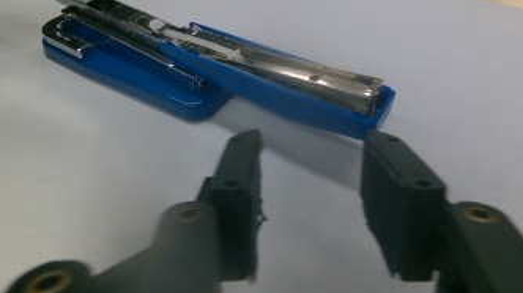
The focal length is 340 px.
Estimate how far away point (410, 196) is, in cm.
6.8
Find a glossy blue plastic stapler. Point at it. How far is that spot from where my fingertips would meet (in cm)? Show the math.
Where the fingertips would meet: pixel (308, 156), depth ≈ 11.2 cm
Glossy blue plastic stapler: pixel (180, 68), depth ≈ 17.4 cm
Ahead = object depth - fingertip depth = 17.4 - 11.2 = 6.2 cm
Right of the fingertips ≈ -6.0 cm
Down from the fingertips ≈ -4.1 cm
Total distance = sqrt(ahead^2 + right^2 + down^2) = sqrt(6.2^2 + (-6.0)^2 + (-4.1)^2) = 9.6 cm
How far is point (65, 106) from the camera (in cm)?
18.4
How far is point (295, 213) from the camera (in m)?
0.140
